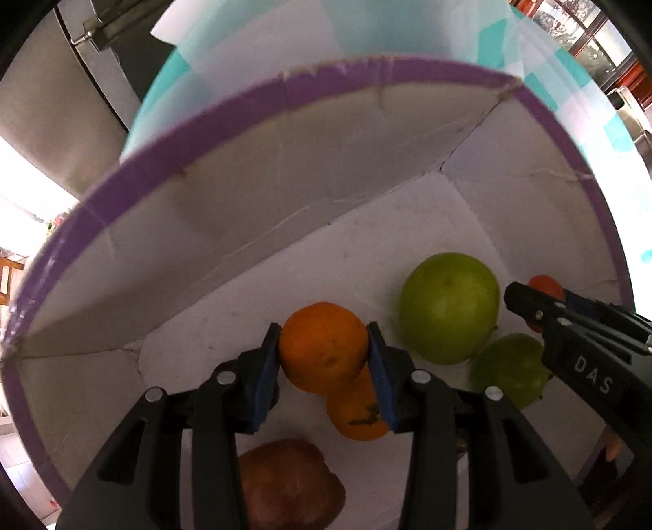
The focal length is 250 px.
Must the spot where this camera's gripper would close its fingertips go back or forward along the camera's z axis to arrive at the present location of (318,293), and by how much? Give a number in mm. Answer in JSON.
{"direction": "forward", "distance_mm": 24}

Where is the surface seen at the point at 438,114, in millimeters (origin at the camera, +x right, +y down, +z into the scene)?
(59, -81, 103)

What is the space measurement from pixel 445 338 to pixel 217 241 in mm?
118

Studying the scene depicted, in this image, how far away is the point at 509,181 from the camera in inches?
5.30

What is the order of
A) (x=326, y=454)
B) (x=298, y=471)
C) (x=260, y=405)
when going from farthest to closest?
(x=326, y=454), (x=298, y=471), (x=260, y=405)

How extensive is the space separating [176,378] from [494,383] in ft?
0.666

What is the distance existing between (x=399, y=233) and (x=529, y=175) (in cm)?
10.6

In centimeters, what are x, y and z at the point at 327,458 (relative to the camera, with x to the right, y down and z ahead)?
(0.2, 12.5, 13.3)

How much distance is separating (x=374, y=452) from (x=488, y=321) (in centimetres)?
11.4

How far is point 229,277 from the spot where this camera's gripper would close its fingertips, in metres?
0.066

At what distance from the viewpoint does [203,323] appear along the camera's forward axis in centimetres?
14.2

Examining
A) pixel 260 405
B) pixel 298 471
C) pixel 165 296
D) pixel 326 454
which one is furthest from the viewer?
pixel 326 454

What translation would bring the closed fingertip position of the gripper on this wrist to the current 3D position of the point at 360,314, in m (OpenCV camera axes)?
(0.023, -0.006, 0.024)

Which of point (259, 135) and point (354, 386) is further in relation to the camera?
point (354, 386)

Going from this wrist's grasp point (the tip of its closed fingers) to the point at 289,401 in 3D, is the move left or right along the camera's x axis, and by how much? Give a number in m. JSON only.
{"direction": "left", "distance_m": 0.022}

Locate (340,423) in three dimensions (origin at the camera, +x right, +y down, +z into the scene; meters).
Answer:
(0.008, 0.080, 0.114)

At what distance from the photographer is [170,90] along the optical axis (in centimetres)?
6.0

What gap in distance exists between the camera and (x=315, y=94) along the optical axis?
0.065 metres

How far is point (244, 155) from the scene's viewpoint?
0.237 ft

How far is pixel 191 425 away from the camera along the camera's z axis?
5.9 cm

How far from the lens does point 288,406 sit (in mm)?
138

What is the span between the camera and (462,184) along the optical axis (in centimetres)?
17.4

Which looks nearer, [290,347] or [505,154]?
[290,347]

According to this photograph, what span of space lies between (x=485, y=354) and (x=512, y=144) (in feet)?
0.460

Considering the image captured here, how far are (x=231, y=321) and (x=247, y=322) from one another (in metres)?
0.010

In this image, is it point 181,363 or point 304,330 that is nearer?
point 304,330

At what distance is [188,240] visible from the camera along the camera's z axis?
0.089 metres
